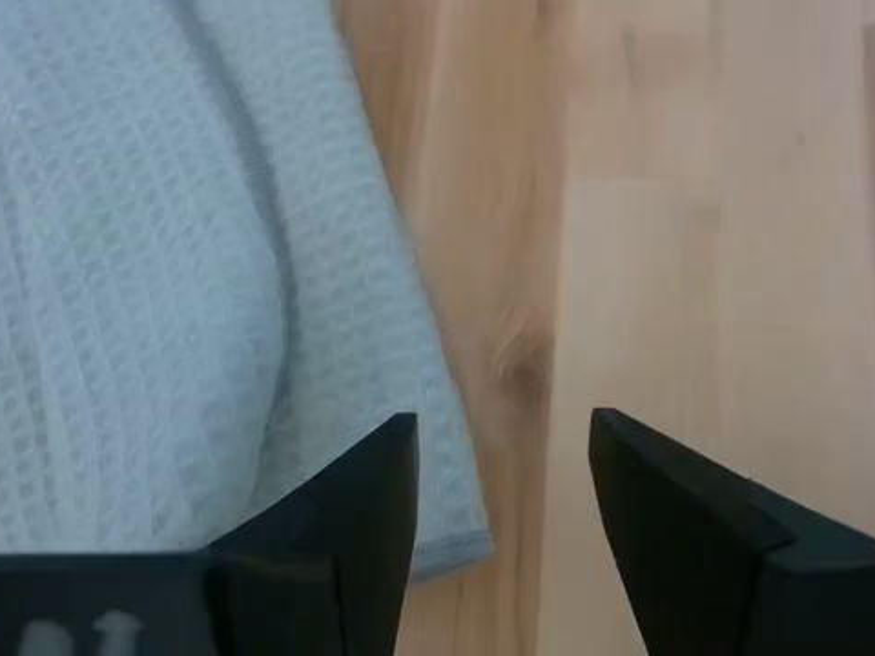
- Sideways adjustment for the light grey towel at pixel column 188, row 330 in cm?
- left: 8.4 centimetres
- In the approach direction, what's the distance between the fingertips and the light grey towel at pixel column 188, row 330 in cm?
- 6.1 centimetres
